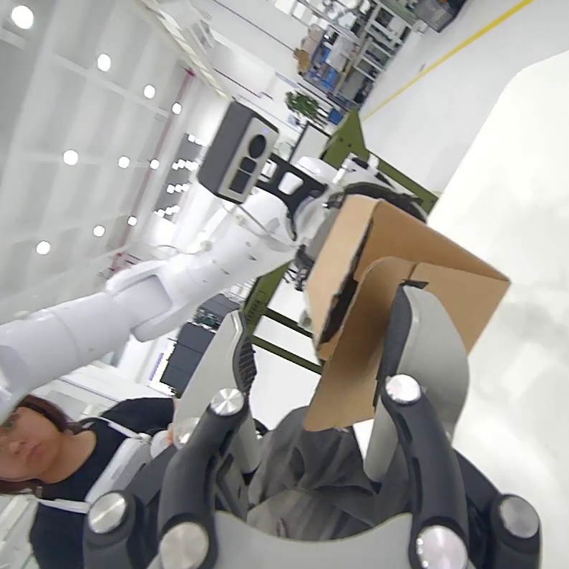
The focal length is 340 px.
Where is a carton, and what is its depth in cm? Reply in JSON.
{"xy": [353, 332], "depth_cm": 14.6}
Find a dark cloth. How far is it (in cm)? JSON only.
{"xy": [56, 534], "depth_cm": 58.2}
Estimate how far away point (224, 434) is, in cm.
8.0
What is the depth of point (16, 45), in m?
3.154
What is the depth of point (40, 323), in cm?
41.4
